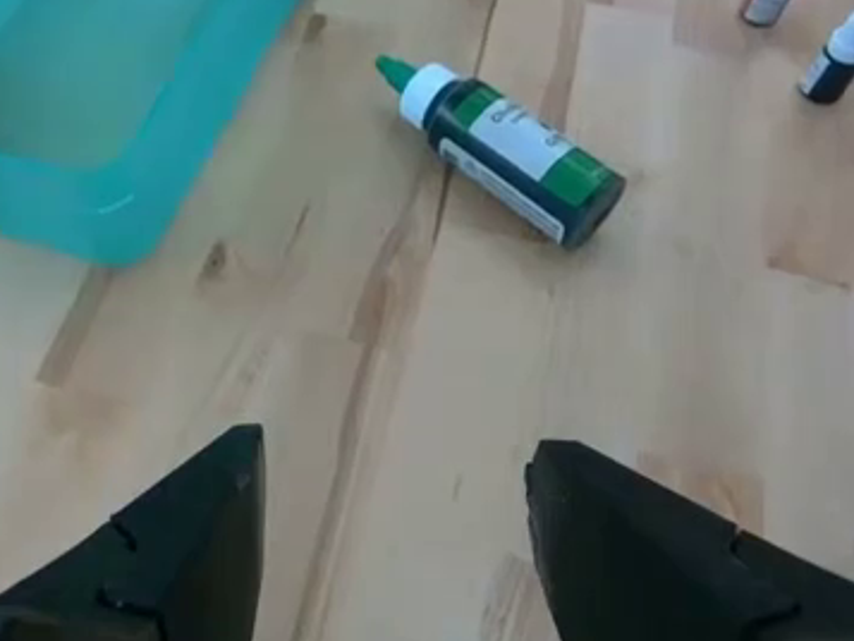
1. Toward which side of the frame must the translucent green tray at (101, 17) be moved to get to the green bottle? Say left or right.
Options: left | right
right
2. Would a finger opening of 2 inches be wide enough for the green bottle?
Options: Yes | No
Yes
3. Image question: is the translucent green tray at (101, 17) up or down from the green bottle?
Options: up | down
up
